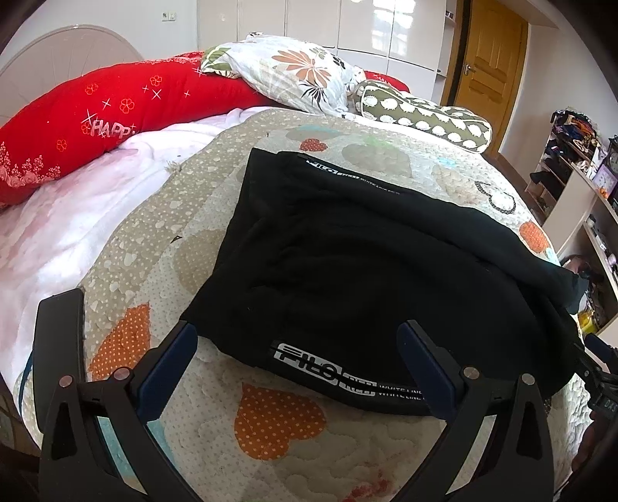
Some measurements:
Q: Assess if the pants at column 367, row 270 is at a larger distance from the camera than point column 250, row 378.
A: yes
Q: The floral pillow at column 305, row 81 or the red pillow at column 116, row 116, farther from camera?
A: the floral pillow
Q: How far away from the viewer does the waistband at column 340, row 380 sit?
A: 13.7 centimetres
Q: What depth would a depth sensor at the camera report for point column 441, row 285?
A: 18.7 centimetres
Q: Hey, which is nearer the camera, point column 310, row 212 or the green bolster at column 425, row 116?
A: point column 310, row 212
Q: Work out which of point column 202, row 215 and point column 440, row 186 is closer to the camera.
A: point column 202, row 215
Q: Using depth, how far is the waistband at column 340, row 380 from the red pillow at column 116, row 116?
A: 65.0 centimetres
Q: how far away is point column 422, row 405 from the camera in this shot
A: 12.9 centimetres
